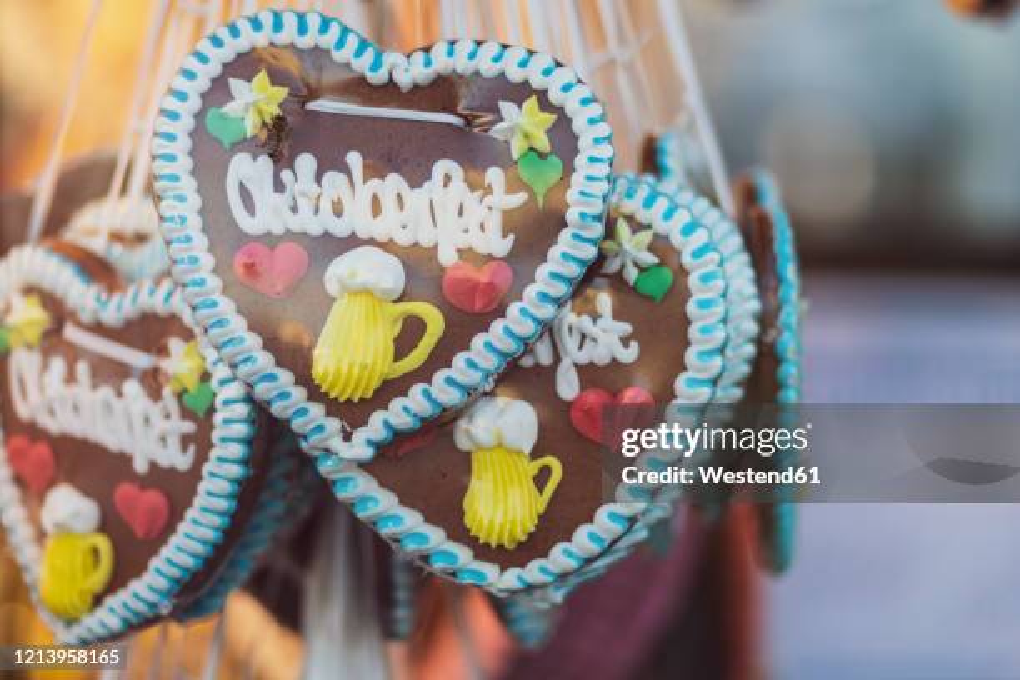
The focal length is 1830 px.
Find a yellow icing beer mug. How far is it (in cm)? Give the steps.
Position in the image: (369, 325)
Endpoints: (352, 400), (384, 250)
Apparent size = √((384 - 352)² + (400 - 250)²) = 153 px
Actual size ≈ 5.2 cm
Distance = focal length · actual size / apparent size = 1830 · 5.2 / 153 = 62.2 cm
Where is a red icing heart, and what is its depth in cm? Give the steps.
Position in the image: (620, 417)
Endpoints: (570, 420), (654, 404)
Apparent size = √((654 - 570)² + (420 - 404)²) = 86 px
Actual size ≈ 3.0 cm
Distance = focal length · actual size / apparent size = 1830 · 3.0 / 86 = 63.8 cm
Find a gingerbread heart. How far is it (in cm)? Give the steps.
Position in the image: (377, 217)
Endpoints: (160, 197), (600, 237)
Apparent size = √((600 - 160)² + (237 - 197)²) = 442 px
Actual size ≈ 15.1 cm
Distance = focal length · actual size / apparent size = 1830 · 15.1 / 442 = 62.5 cm
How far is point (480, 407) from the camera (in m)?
0.635
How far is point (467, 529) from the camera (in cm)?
63.7
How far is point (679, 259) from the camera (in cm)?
64.3
